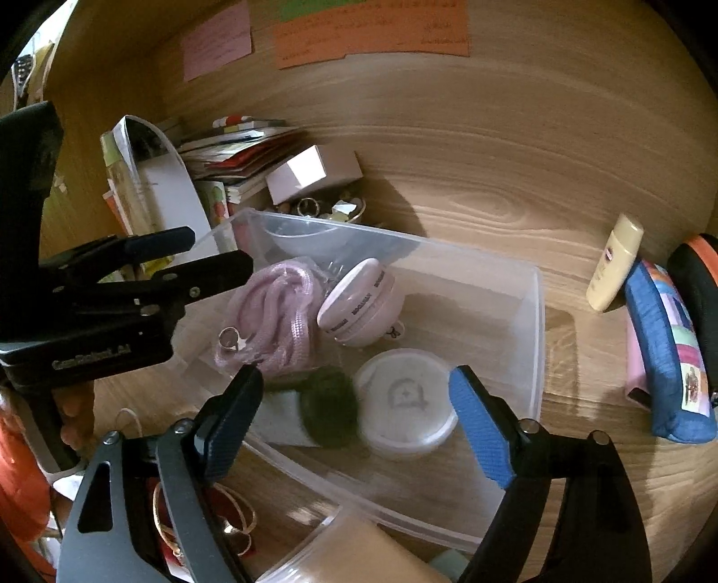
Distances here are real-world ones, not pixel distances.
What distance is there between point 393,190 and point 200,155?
20.5 cm

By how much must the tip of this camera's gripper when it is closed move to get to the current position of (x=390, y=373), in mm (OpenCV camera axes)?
(19, 6, 26)

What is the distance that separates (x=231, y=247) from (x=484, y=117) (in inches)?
10.34

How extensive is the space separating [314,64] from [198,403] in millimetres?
338

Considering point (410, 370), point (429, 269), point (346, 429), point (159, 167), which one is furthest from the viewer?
point (159, 167)

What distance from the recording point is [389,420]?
0.136 metres

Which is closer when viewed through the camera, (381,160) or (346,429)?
(346,429)

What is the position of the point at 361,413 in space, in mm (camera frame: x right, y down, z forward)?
(3, 61, 141)

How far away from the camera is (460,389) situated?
100mm

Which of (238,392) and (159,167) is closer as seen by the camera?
(238,392)

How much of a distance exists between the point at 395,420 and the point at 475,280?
0.108 meters

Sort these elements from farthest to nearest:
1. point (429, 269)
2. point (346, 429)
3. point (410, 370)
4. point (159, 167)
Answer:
1. point (159, 167)
2. point (429, 269)
3. point (410, 370)
4. point (346, 429)

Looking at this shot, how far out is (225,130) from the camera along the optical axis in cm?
25.2

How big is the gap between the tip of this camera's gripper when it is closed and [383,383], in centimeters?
2.9

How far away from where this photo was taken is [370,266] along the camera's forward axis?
6.98 inches

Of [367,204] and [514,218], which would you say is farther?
[367,204]

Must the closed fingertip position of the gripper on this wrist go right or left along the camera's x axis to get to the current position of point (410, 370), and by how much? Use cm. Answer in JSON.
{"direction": "right", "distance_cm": 3.1}

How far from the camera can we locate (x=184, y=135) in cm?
33.0

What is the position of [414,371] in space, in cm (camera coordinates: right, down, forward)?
(3.4, 4.1, 15.4)

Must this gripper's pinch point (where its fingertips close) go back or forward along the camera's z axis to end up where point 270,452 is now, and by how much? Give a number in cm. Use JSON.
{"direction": "back", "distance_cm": 4.0}

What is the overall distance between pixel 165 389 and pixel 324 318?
0.159 meters

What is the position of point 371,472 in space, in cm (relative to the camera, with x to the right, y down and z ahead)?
(1.0, 10.3, 14.3)

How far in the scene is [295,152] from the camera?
28.4cm

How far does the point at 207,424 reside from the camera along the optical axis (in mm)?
69

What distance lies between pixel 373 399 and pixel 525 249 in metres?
0.231

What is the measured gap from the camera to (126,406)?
176 mm

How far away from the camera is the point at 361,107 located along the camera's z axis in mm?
232
